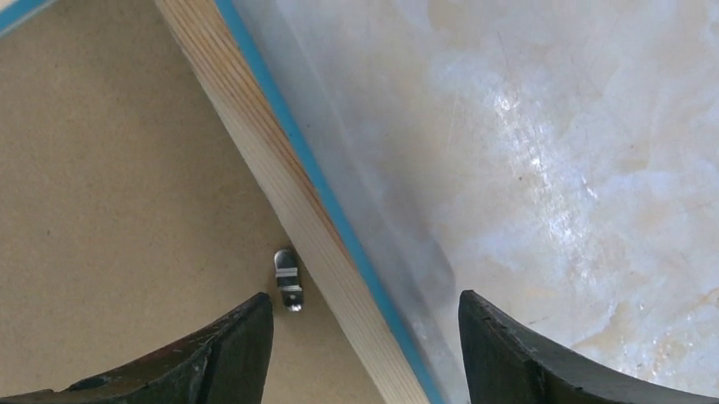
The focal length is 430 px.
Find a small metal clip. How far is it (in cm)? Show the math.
Pixel: (291, 288)
Edge pixels: (282, 248), (294, 310)
Span in the image = sqrt((294 - 282)^2 + (310 - 248)^2) = 63 px
Actual span: about 2.3 cm
Depth = focal length * actual span / span in the image = 430 * 2.3 / 63 = 15.7 cm
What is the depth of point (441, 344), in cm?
16.5
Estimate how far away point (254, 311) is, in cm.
12.4
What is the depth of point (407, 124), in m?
0.142
